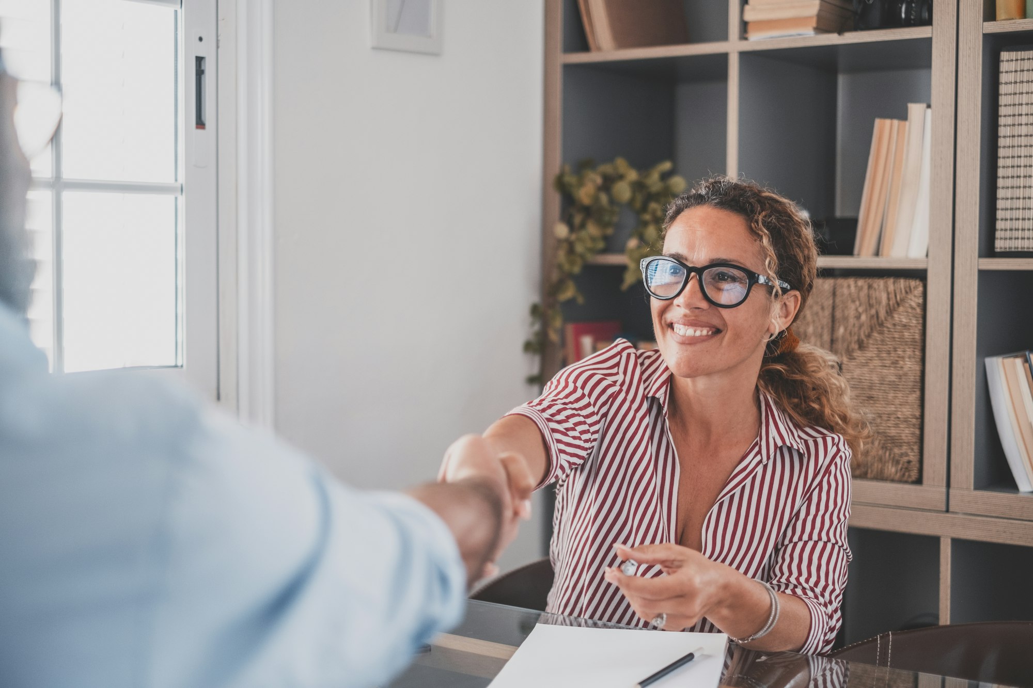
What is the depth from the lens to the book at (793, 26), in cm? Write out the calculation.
Edges: (746, 31), (851, 21)
Actual size across the line of sight ≈ 27.1 cm
Size in the image = √((851 - 746)² + (31 - 21)²) = 105 px
Focal length ≈ 960 px
Distance from the camera = focal length × actual size / size in the image = 960 × 27.1 / 105 = 247.8 cm
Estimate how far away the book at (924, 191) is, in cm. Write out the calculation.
Edges: (930, 108), (911, 257)
Actual size across the line of sight ≈ 37.3 cm
Size in the image = √((930 - 911)² + (257 - 108)²) = 150 px
Distance from the camera = focal length × actual size / size in the image = 960 × 37.3 / 150 = 238.7 cm
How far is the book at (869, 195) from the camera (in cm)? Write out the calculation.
Edges: (885, 118), (864, 255)
Actual size across the line of sight ≈ 35.3 cm
Size in the image = √((885 - 864)² + (255 - 118)²) = 139 px
Distance from the camera = focal length × actual size / size in the image = 960 × 35.3 / 139 = 243.8 cm
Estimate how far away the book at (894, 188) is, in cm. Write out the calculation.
Edges: (902, 121), (885, 256)
Actual size across the line of sight ≈ 34.2 cm
Size in the image = √((902 - 885)² + (256 - 121)²) = 136 px
Distance from the camera = focal length × actual size / size in the image = 960 × 34.2 / 136 = 241.4 cm
